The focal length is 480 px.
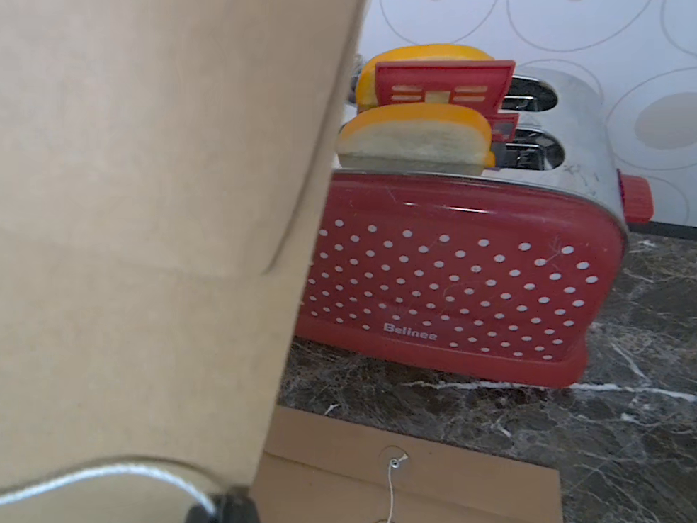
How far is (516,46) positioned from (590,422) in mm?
320

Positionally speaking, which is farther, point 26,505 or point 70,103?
point 26,505

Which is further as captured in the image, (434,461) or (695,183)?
(695,183)

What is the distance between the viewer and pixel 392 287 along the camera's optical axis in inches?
15.79

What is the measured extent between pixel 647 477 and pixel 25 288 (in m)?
0.480

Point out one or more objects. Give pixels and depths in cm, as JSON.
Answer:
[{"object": "red toaster", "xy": [456, 268], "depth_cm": 37.4}]

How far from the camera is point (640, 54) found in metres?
0.498

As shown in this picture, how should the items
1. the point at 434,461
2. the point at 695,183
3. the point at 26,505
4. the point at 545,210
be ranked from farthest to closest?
the point at 695,183, the point at 434,461, the point at 545,210, the point at 26,505

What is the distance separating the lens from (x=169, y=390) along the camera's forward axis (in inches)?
3.07

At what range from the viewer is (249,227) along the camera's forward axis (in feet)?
0.219

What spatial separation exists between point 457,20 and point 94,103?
0.501m

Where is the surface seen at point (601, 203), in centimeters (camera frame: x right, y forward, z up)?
(14.8, 34.7, 3.4)

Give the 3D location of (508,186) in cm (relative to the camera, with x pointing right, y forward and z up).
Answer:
(9.6, 34.5, 4.6)

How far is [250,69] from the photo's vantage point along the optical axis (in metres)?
0.059

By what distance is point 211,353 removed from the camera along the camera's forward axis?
0.251 ft

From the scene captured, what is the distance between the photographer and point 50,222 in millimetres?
62

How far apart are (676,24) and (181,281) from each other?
528 mm

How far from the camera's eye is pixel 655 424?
0.463 meters
